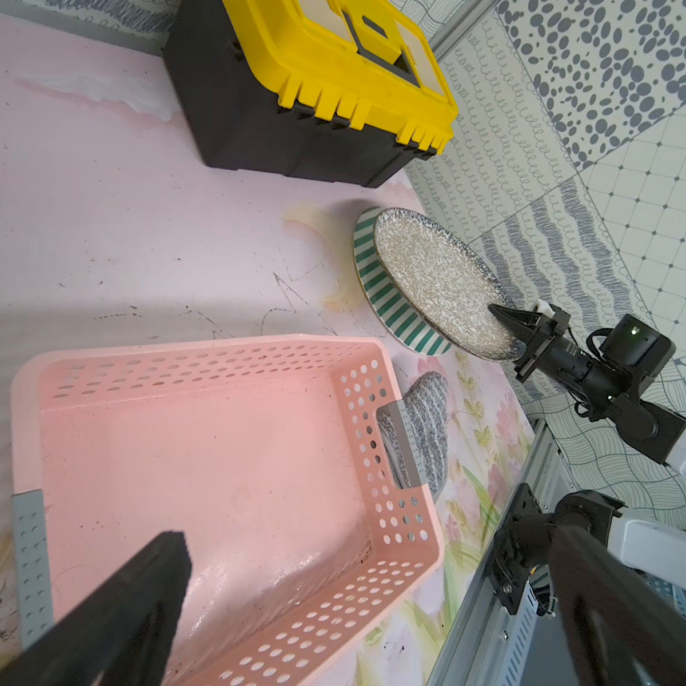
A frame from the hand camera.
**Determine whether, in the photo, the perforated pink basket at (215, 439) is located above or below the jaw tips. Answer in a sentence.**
The perforated pink basket at (215, 439) appears above the jaw tips in the photo.

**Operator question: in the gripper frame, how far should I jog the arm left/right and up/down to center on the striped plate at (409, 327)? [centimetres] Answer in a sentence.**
Move the gripper 5.2 cm to the right and 13.4 cm down.

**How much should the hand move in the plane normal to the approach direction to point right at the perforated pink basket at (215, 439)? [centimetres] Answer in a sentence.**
The gripper should go 13.2 cm to the left and 13.3 cm down.

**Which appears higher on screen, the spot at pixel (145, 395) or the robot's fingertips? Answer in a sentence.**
The spot at pixel (145, 395) is higher in the shot.

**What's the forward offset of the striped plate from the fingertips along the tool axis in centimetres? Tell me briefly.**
Approximately 39.8 cm.

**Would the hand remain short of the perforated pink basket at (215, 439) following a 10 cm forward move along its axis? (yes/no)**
Yes

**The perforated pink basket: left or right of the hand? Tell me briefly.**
For the perforated pink basket, it's left.

